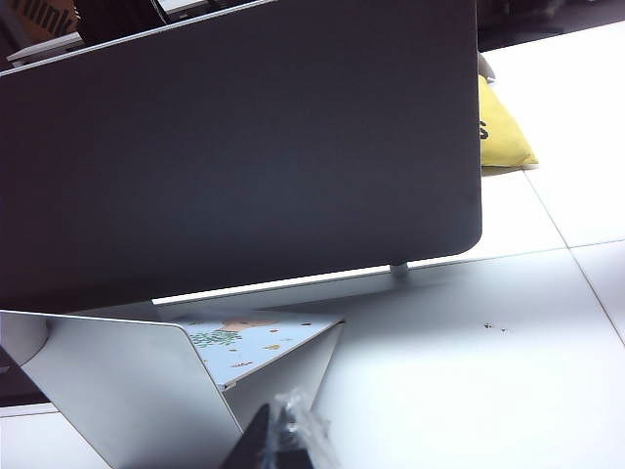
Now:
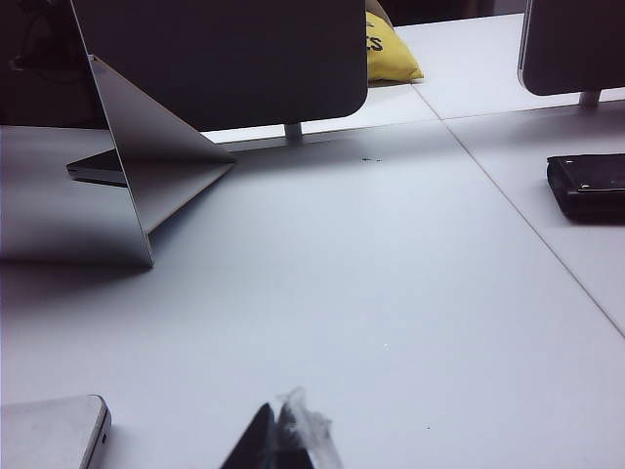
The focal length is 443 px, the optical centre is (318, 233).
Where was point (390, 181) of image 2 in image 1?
[520, 373]
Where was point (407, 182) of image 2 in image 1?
[541, 376]
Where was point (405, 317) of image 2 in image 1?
out of view
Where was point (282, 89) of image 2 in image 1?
[388, 243]
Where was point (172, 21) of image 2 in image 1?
[274, 199]
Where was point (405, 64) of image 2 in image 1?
[516, 151]
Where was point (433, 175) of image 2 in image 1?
[571, 365]
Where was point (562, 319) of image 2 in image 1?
out of view
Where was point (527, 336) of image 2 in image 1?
out of view
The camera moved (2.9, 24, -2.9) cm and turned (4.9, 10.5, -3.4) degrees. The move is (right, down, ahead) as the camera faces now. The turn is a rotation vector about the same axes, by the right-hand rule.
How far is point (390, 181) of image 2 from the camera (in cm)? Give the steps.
In image 1: (520, 373)
Lens distortion: small
With the camera's turn undone = (520, 373) rotated by (-4.9, -10.5, 3.4) degrees = (424, 415)
Parallax in y = 415 - 181 = 234 px
Pixels from centre = 415 - 233 = 182 px
Depth = (focal length · move down - pixels from centre · move ahead) / parallax = (443 · 24 - 182 · (-2.9)) / 234 = (10632 - (-527.8)) / 234 = 11159.8 / 234 = 47.7 cm
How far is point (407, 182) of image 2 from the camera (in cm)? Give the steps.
In image 1: (541, 376)
Lens distortion: small
With the camera's turn undone = (541, 376) rotated by (-4.9, -10.5, 3.4) degrees = (443, 418)
Parallax in y = 418 - 182 = 236 px
Pixels from centre = 418 - 233 = 185 px
Depth = (focal length · move down - pixels from centre · move ahead) / parallax = (443 · 24 - 185 · (-2.9)) / 236 = (10632 - (-536.5)) / 236 = 11168.5 / 236 = 47.3 cm
